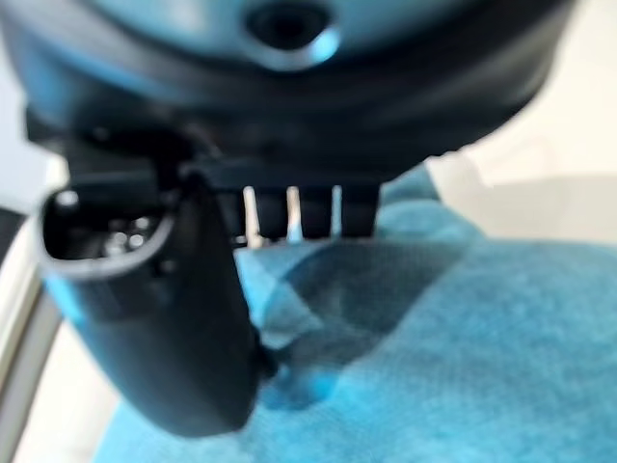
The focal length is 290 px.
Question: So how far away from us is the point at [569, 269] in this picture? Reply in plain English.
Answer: The point at [569, 269] appears at a camera distance of 9.7 centimetres.

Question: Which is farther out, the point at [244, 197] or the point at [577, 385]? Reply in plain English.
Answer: Of the pair the point at [244, 197] and the point at [577, 385], the one farther out is the point at [244, 197].

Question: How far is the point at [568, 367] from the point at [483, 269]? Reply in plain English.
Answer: The actual distance between the point at [568, 367] and the point at [483, 269] is close to 3.5 centimetres.

